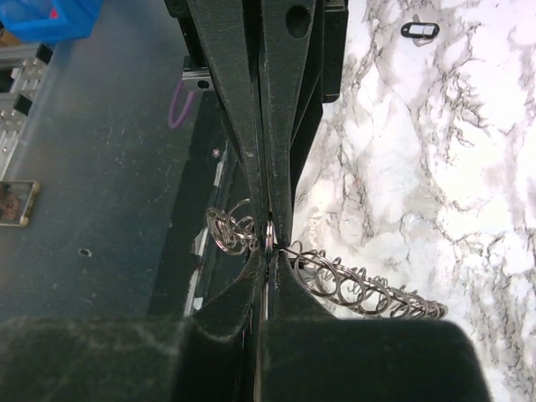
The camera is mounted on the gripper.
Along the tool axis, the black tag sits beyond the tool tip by 0.395 m.
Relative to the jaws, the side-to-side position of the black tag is 0.187 m right.
